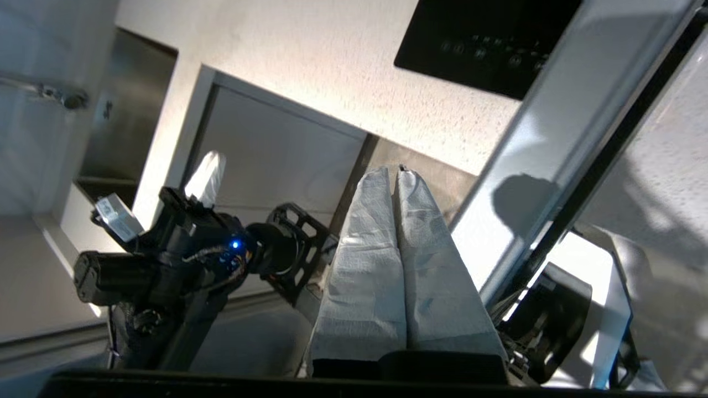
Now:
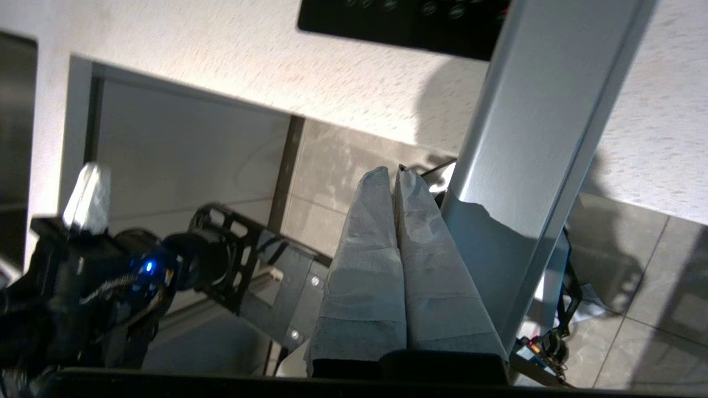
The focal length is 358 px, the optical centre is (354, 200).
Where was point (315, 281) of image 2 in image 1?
hidden
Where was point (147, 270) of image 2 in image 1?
[234, 246]
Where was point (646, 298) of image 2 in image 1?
out of view
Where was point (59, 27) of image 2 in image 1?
[197, 43]
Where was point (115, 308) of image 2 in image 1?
[203, 274]
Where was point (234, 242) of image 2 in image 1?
[304, 240]
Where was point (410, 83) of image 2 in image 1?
[488, 122]
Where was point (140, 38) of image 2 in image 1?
[260, 57]
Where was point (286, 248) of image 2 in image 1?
hidden
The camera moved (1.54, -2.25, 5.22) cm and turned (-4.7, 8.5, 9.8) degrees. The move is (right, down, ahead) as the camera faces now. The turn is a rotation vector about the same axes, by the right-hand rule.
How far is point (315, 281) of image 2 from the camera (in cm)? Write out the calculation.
Match in image 1: hidden, so can't triangulate
Depth by eye: about 47.7 cm
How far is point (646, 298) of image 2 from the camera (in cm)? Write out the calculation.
Match in image 1: out of view, so can't triangulate
Depth by eye: about 95.7 cm
